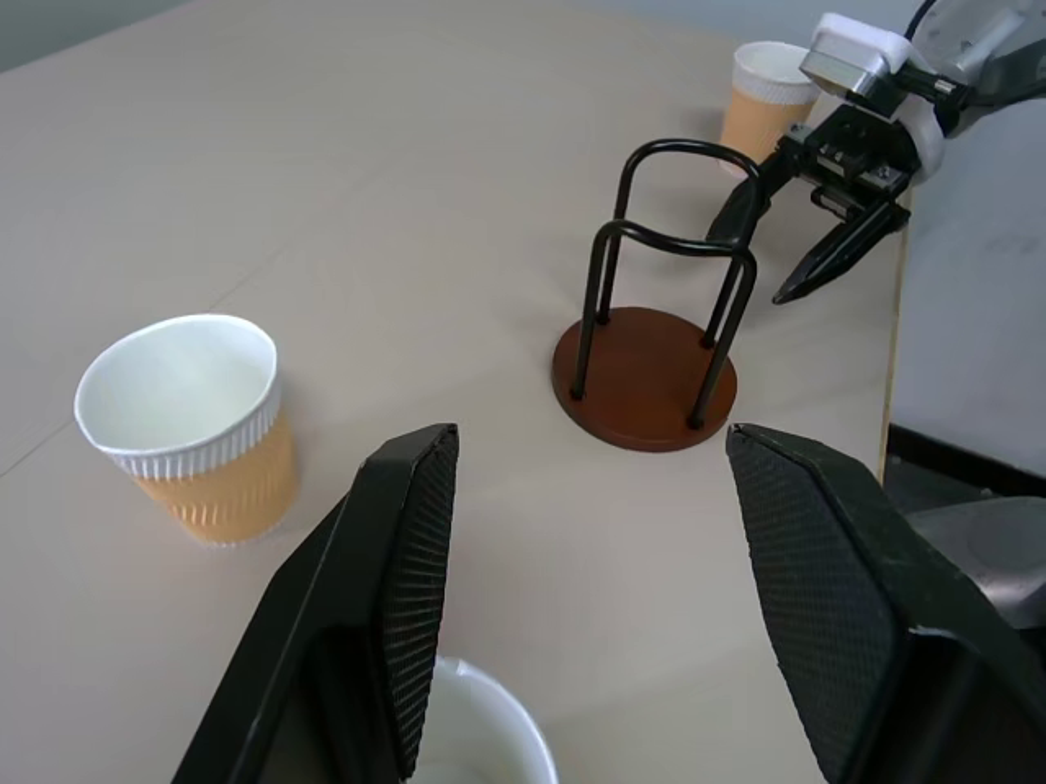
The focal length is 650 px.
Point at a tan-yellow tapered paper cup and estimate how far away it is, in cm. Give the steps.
Pixel: (180, 399)
Endpoints: (123, 338), (295, 494)
Size in the image = sqrt((295 - 123)^2 + (494 - 338)^2) = 232 px
True size: about 10.2 cm
Depth = focal length * true size / size in the image = 650 * 10.2 / 232 = 28.6 cm
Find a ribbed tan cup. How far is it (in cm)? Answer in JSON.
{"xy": [226, 505], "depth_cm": 27.4}
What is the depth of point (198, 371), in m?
0.286
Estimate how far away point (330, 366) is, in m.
0.377
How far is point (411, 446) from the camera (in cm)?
8.6
